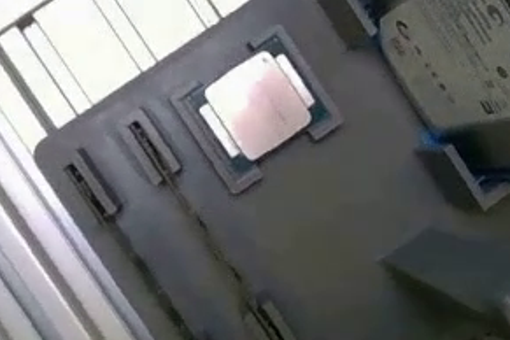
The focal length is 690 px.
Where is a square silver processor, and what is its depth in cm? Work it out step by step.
Position in the image: (260, 104)
Endpoints: (215, 134), (298, 79)
Size in pixels = √((298 - 215)² + (134 - 79)²) = 100 px
Actual size ≈ 4.8 cm
Depth = focal length × actual size / size in pixels = 690 × 4.8 / 100 = 33.1 cm
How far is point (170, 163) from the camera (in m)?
0.321
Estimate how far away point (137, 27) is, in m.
0.350
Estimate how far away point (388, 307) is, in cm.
34.5
